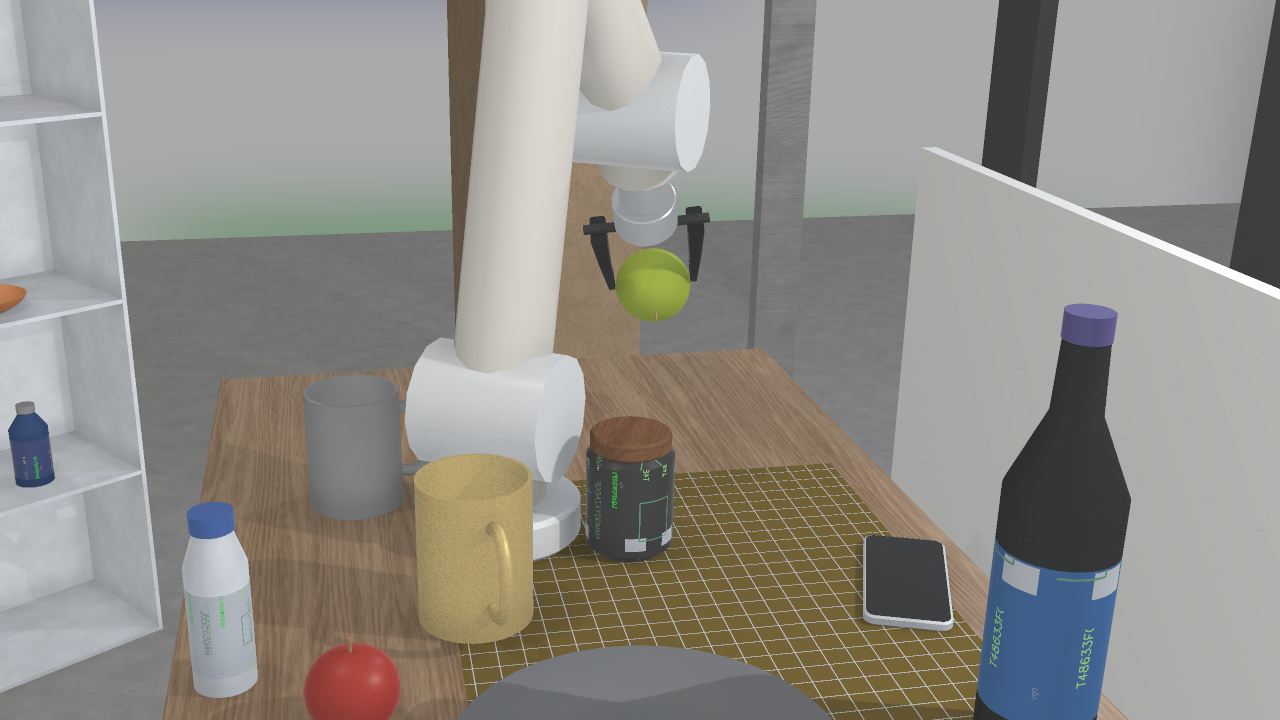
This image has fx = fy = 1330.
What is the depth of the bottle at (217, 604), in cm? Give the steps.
Actual size: about 13.7 cm
Opposite edges: (209, 502), (226, 696)
Size in the image = sqrt((226 - 209)^2 + (696 - 502)^2) = 195 px
Distance = focal length * actual size / size in the image = 1330 * 13.7 / 195 = 93.4 cm
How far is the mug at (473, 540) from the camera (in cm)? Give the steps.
Actual size: about 14.4 cm
Opposite edges: (473, 454), (473, 643)
Size in the image = 643 - 454 = 189 px
Distance = focal length * actual size / size in the image = 1330 * 14.4 / 189 = 101.3 cm
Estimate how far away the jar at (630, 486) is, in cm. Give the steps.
Actual size: about 12.0 cm
Opposite edges: (629, 561), (631, 416)
Size in the image = sqrt((631 - 629)^2 + (561 - 416)^2) = 145 px
Distance = focal length * actual size / size in the image = 1330 * 12.0 / 145 = 110.1 cm
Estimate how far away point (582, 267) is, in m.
2.785
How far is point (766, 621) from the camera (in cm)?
102.2
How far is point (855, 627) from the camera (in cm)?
101.7
